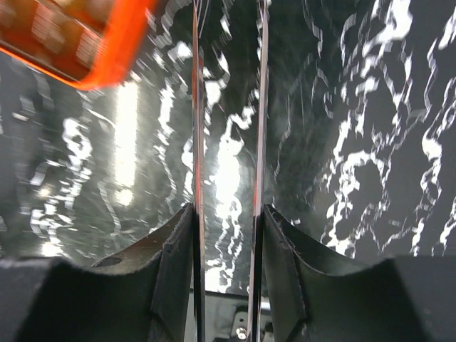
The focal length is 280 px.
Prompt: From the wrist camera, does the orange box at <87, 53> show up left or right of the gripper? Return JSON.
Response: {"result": "left"}

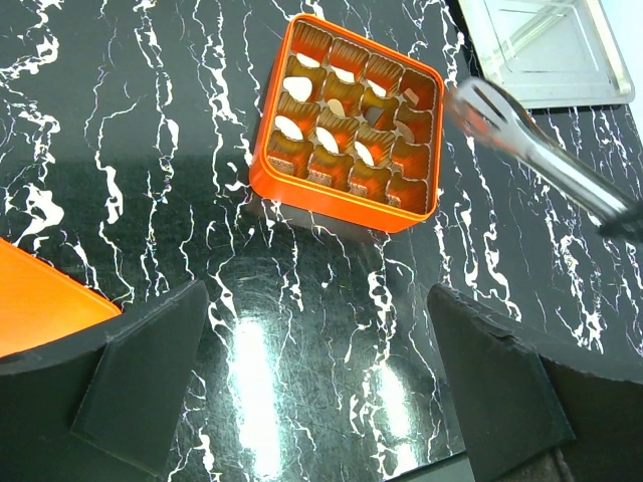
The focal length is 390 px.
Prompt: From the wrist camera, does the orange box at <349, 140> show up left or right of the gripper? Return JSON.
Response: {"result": "right"}

